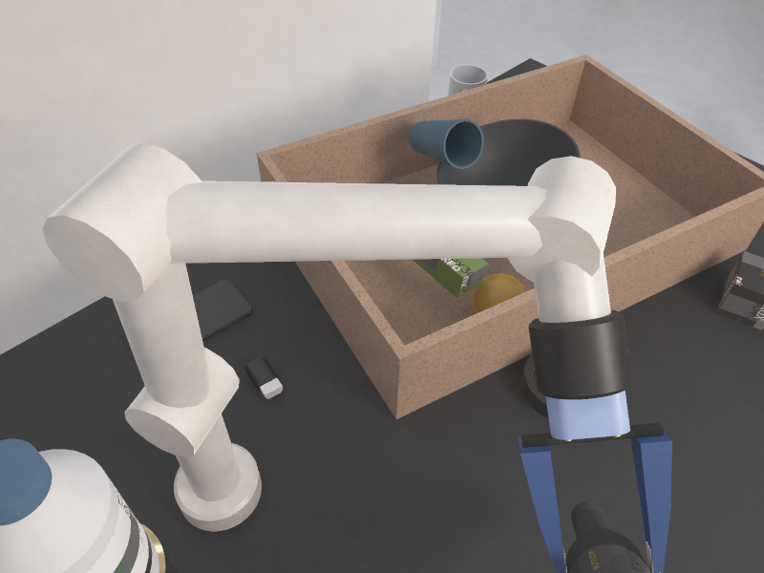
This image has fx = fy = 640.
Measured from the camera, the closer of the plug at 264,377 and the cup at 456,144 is the plug.
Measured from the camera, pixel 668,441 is 17.5 inches away.
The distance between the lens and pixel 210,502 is 25.2 inches.
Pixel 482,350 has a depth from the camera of 29.0 inches.
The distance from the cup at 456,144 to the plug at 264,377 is 16.9 inches.
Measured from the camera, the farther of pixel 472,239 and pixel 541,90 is pixel 541,90.
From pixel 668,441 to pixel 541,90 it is 30.4 inches.
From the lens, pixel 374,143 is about 38.1 inches away.
